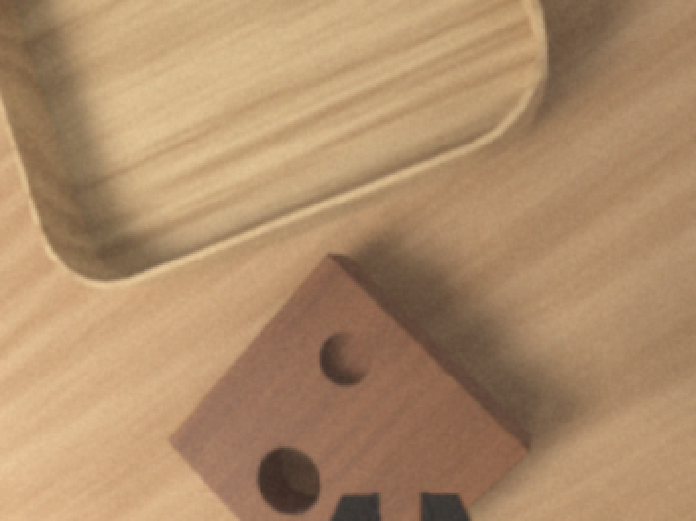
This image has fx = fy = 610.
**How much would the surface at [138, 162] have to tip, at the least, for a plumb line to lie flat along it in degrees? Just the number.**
90

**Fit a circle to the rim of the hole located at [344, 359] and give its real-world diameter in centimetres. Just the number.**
1.7

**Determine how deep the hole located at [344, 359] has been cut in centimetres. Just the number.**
0.5

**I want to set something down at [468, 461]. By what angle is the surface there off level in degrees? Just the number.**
0

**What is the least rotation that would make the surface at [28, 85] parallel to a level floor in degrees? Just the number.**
89

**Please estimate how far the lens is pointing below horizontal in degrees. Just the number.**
71

